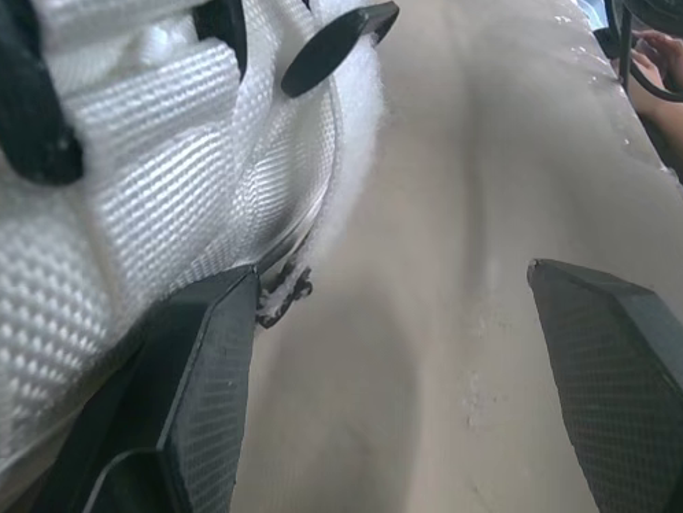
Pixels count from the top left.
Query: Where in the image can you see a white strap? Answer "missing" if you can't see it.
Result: (x=114, y=205)
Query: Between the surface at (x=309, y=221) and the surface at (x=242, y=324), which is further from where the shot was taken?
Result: the surface at (x=309, y=221)
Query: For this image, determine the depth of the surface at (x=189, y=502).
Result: about 6.3 cm
